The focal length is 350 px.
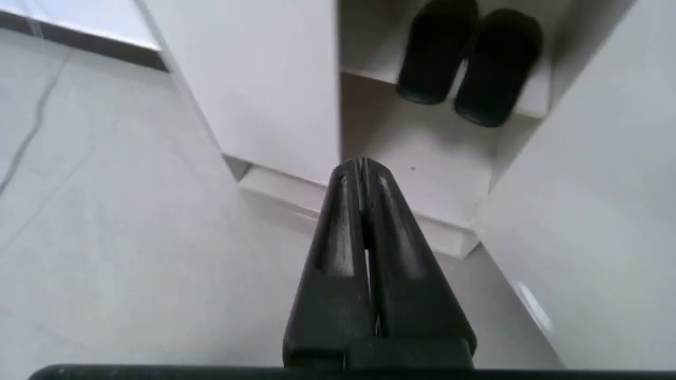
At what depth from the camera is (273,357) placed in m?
0.633

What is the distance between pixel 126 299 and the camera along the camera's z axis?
27.56 inches

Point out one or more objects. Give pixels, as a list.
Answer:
- black slippers (471,58)
- open door (602,181)

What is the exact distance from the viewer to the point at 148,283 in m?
0.716

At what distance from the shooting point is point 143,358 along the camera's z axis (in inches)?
24.97

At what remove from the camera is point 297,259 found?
2.333 ft

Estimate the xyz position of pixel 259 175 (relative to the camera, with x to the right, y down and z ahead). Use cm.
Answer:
(-17.9, -3.0, 80.3)

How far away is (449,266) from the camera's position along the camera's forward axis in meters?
0.692

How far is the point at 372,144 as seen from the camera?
66.4 cm

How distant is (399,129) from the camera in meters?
0.663

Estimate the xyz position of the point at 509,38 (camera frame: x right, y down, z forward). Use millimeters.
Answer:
(195, -168, 382)
